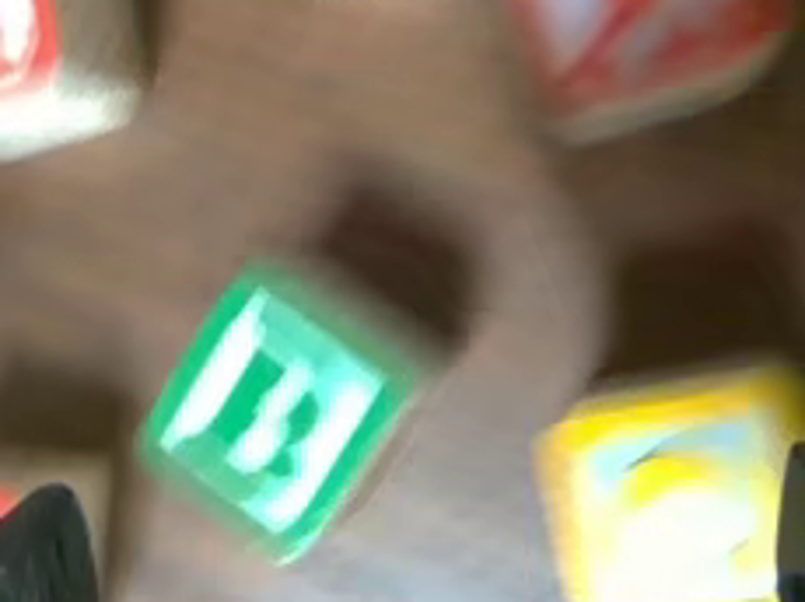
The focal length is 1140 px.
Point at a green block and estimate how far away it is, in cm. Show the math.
Pixel: (292, 386)
Opposite edges: (214, 505), (348, 304)
Size in pixels = sqrt((348 - 214)^2 + (505 - 304)^2) = 242 px
Actual size ≈ 3.4 cm
Distance = focal length * actual size / size in pixels = 1140 * 3.4 / 242 = 16.0 cm
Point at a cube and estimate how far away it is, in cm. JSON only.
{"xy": [649, 12], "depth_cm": 15.3}
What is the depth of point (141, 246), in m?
0.200
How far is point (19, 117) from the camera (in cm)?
18.3
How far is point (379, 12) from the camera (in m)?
0.194
